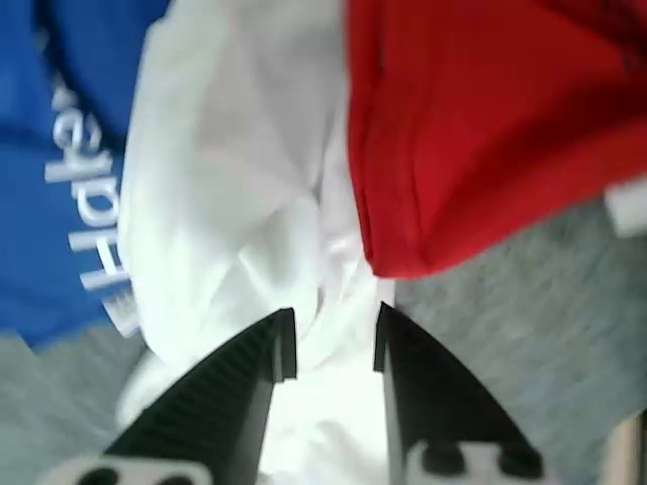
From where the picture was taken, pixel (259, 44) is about 14 cm away.
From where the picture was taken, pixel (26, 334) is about 16 cm away.
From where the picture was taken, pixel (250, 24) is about 14 cm away.
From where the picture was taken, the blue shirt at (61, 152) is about 14 cm away.
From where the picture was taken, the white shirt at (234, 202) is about 13 cm away.
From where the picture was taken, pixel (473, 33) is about 14 cm away.
